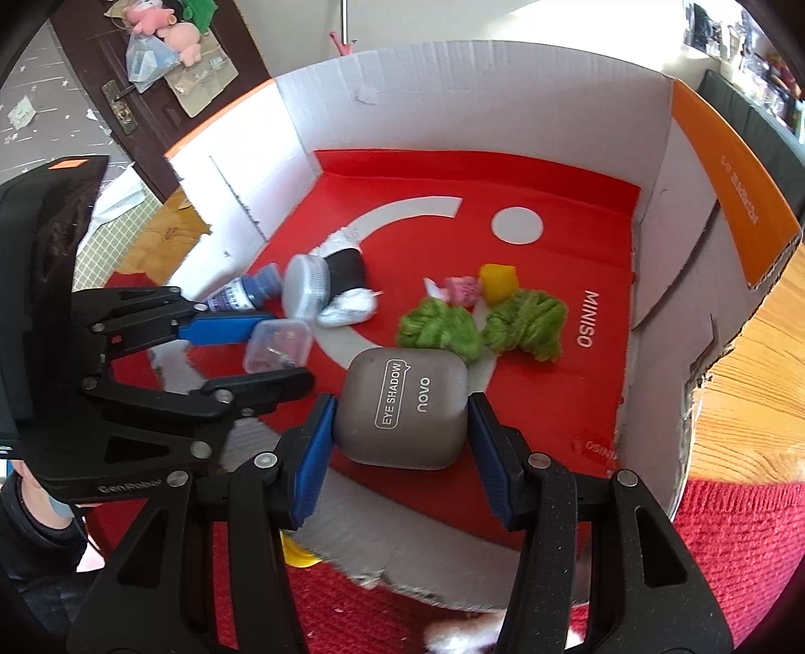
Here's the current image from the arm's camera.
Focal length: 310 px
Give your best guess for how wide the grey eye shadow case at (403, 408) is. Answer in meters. 0.047 m
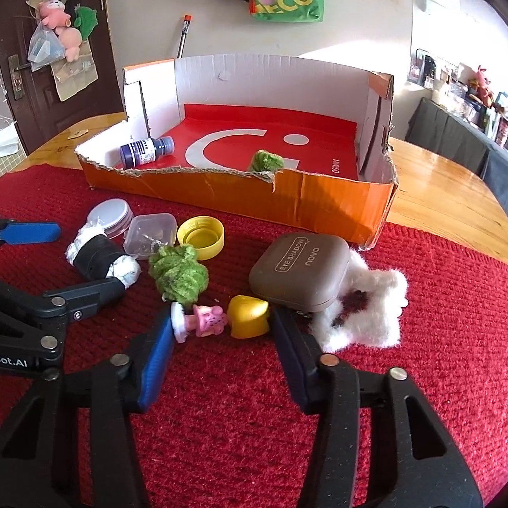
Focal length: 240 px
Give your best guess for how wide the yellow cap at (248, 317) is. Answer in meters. 0.020 m
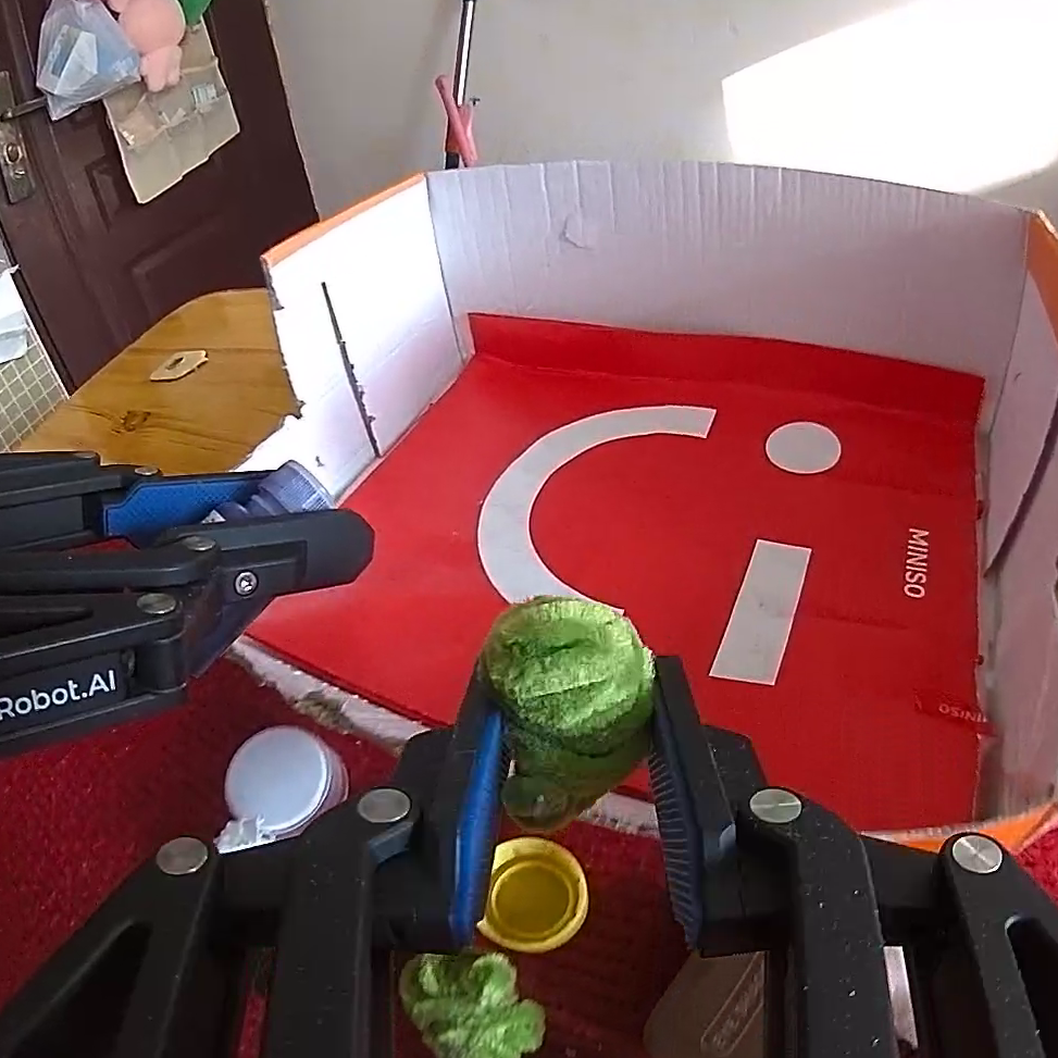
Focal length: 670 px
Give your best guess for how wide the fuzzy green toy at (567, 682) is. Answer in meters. 0.023 m
